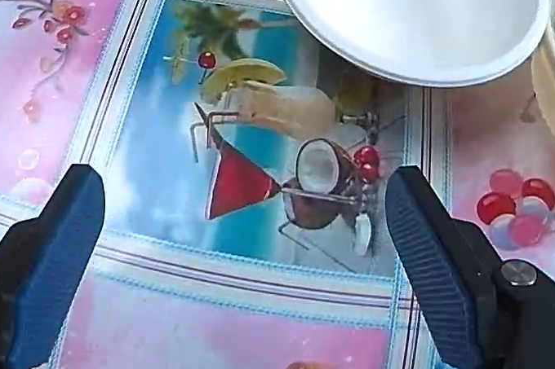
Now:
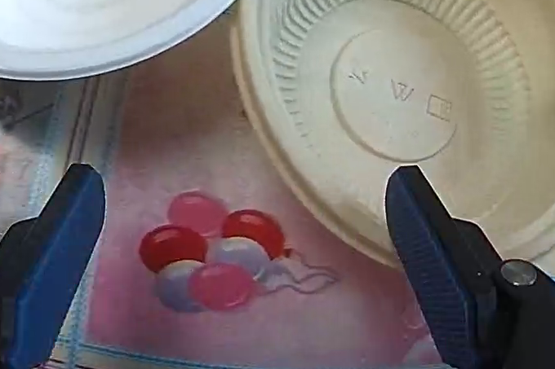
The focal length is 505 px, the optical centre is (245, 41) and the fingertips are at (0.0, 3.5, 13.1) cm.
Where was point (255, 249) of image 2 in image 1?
[540, 203]
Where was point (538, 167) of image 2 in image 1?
out of view
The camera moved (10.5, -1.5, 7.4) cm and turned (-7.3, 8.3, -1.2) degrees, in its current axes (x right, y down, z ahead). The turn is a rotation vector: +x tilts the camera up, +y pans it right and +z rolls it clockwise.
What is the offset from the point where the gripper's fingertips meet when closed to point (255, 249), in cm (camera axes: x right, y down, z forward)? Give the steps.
Match in image 1: (540, 203)
Lens distortion: too large to triangulate
Depth by eye ≈ 15.4 cm
Right of the camera ≈ 0.3 cm
Down from the camera ≈ 6.8 cm
From the fingertips = (right, down, depth) - fingertips = (0.3, 6.8, 15.4) - (0.0, 3.5, 13.1) = (0.3, 3.3, 2.3) cm
Is that point where the fingertips would close? no
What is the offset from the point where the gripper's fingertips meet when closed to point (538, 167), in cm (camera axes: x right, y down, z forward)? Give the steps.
Match in image 1: out of view, so can't triangulate
Depth by eye ≈ 15.9 cm
Right of the camera ≈ 10.8 cm
Down from the camera ≈ 4.6 cm
From the fingertips = (right, down, depth) - fingertips = (10.8, 4.6, 15.9) - (0.0, 3.5, 13.1) = (10.8, 1.1, 2.8) cm
Is that point where the fingertips would close? no
